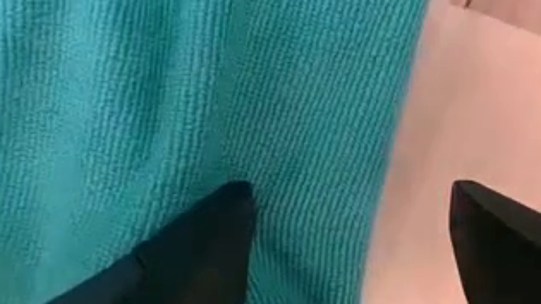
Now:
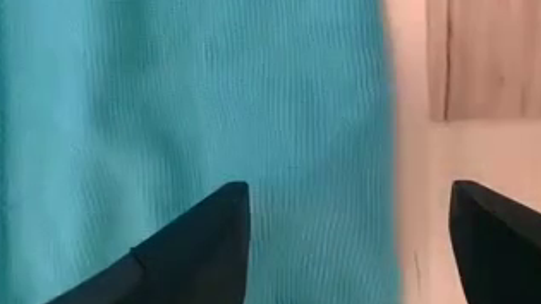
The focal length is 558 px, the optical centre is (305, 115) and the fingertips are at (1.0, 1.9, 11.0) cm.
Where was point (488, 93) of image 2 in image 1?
out of view
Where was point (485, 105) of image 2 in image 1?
[513, 4]
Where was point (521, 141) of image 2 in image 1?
[536, 54]
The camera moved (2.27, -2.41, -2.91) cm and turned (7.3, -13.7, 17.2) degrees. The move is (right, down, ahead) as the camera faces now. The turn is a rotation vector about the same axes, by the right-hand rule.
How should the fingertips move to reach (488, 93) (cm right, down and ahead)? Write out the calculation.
In image 1: out of view, so can't triangulate
Depth ~ 14.5 cm
Right of the camera = (x - centre x) * depth / focal length = (488 - 305) * 14.5 / 558 = 4.8 cm
Down from the camera = (y - centre y) * depth / focal length = (93 - 115) * 14.5 / 558 = -0.6 cm
From the fingertips = (right, down, depth) - fingertips = (4.8, -0.6, 14.5) - (1.0, 1.9, 11.0) = (3.8, -2.5, 3.5) cm
Between the fingers? no
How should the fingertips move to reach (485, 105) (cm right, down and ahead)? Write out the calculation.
In image 1: (513, 4)
Lens distortion: small
With the camera's turn undone = (513, 4) rotated by (-7.3, 13.7, -17.2) degrees = (635, -16)
Shift in x = 635 - 485 = 150 px
Pixels from centre = 635 - 305 = 330 px
Depth = (focal length * move right - pixels from centre * move ahead) / shift = (558 * 2.27 - 330 * (-2.91)) / 150 = (1266.66 - (-960.3)) / 150 = 2226.96 / 150 = 14.8 cm
Right of the camera = (x - centre x) * depth / focal length = (485 - 305) * 14.8 / 558 = 4.8 cm
Down from the camera = (y - centre y) * depth / focal length = (105 - 115) * 14.8 / 558 = -0.3 cm
From the fingertips = (right, down, depth) - fingertips = (4.8, -0.3, 14.8) - (1.0, 1.9, 11.0) = (3.8, -2.2, 3.8) cm
Between the fingers? no
